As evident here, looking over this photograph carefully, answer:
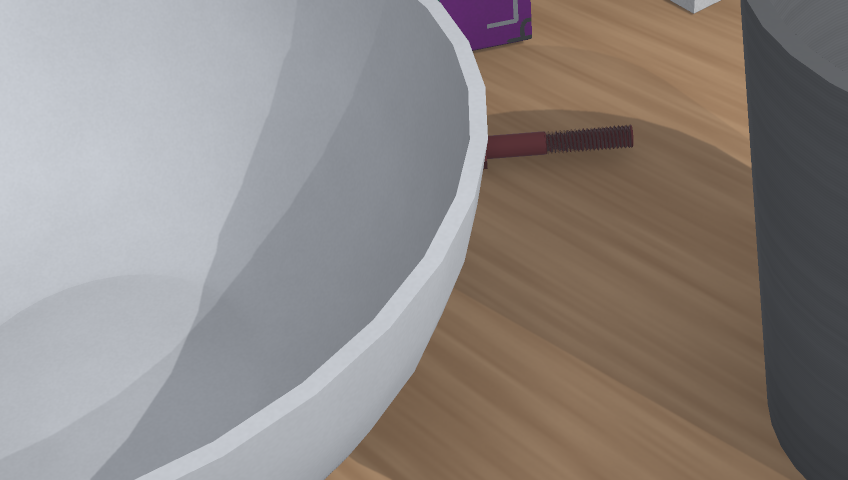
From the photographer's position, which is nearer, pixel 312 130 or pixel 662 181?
pixel 312 130

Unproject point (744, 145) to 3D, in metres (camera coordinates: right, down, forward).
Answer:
(0.079, -0.023, 0.298)

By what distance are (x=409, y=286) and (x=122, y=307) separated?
117 millimetres

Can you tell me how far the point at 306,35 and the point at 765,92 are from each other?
0.123 metres

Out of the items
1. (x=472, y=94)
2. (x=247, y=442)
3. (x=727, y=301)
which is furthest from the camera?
(x=727, y=301)

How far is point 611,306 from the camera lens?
0.262 metres

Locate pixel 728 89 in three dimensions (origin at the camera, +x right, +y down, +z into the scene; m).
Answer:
(0.080, -0.039, 0.316)

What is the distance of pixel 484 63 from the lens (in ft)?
1.101

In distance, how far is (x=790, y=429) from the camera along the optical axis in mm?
221

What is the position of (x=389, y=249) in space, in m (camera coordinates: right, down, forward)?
(-0.007, 0.002, 0.246)

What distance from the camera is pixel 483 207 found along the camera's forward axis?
291 millimetres

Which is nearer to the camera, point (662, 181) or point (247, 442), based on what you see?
point (247, 442)

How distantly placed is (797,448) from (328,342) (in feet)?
0.310

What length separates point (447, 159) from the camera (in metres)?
0.226

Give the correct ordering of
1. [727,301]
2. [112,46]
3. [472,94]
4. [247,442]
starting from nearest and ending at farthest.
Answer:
[247,442]
[472,94]
[727,301]
[112,46]

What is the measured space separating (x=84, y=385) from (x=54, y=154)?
62 millimetres

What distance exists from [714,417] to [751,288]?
3.8 cm

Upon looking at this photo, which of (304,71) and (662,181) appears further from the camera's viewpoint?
(662,181)

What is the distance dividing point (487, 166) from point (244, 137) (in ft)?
0.200

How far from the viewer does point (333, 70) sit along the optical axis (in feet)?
0.868

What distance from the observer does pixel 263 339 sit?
0.259 m

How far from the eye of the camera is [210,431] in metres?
0.242

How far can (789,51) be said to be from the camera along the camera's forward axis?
160 millimetres
